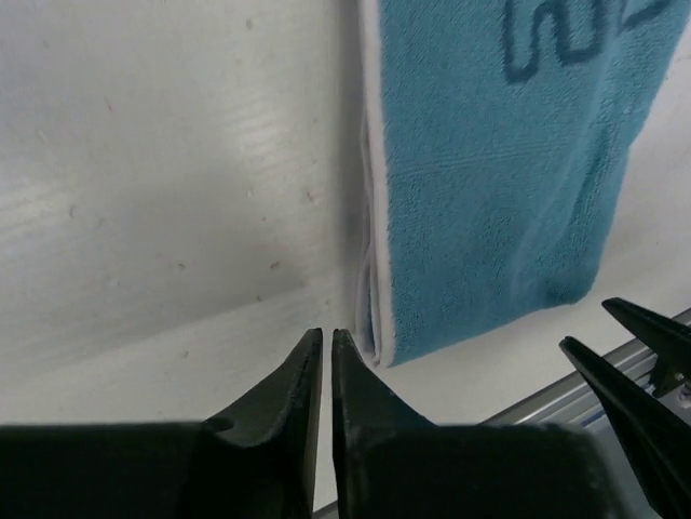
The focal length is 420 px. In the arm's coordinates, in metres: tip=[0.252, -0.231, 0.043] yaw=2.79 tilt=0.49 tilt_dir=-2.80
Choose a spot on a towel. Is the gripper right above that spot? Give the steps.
Towel: pixel (486, 184)
Going straight down, the gripper lands at: (305, 290)
Error right in the image ≈ 0.064 m
Error up in the image ≈ 0.045 m
Image right, in the arm's axes = (cos(yaw), sin(yaw)) = (cos(2.79), sin(2.79)) = (-0.939, 0.344)
Image up, in the arm's axes = (-sin(yaw), cos(yaw)) = (-0.344, -0.939)
Move = error right × image right + error up × image up = 0.064 × (-0.939, 0.344) + 0.045 × (-0.344, -0.939) = (-0.076, -0.020) m
Goal = tip + move = (0.252, -0.231) + (-0.076, -0.020) = (0.176, -0.251) m
Distance to move = √((-0.076)² + (-0.020)²) = 0.079 m
Lined up (within 0.02 m)? 0.079 ≥ 0.02, so no
